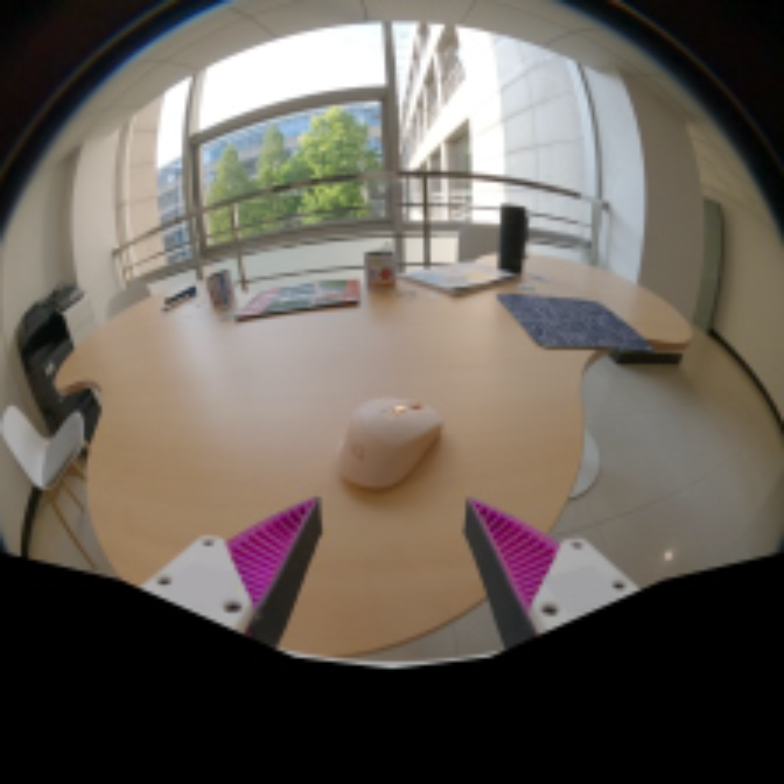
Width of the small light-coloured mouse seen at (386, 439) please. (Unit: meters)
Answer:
0.077 meters
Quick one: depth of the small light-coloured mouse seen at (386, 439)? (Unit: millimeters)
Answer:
254 millimeters
